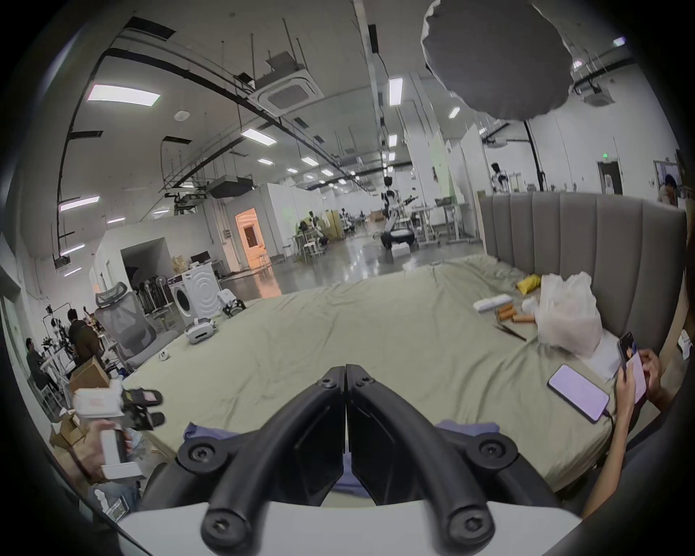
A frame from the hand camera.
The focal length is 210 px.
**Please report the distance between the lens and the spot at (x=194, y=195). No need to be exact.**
It's 584 cm away.

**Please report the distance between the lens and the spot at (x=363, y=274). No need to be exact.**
It's 320 cm away.

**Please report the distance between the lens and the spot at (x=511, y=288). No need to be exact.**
It's 63 cm away.

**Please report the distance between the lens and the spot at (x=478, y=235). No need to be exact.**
It's 309 cm away.

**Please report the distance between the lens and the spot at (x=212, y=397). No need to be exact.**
It's 48 cm away.

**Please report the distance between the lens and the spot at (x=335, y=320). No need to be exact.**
It's 82 cm away.

